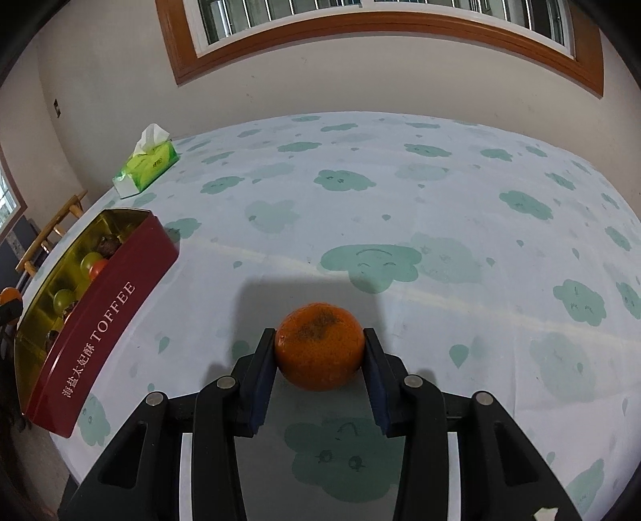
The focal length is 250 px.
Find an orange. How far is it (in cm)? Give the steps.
Location: (319, 344)
Endpoints: (275, 346), (363, 346)
Apparent size = 363 - 275 = 88 px
Real size: about 3.7 cm
Depth = focal length * real size / apparent size = 250 * 3.7 / 88 = 10.5 cm
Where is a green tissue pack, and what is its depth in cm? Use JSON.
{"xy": [150, 160], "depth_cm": 37.2}
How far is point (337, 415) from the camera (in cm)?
10.5
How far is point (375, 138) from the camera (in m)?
0.324
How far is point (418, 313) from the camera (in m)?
0.135
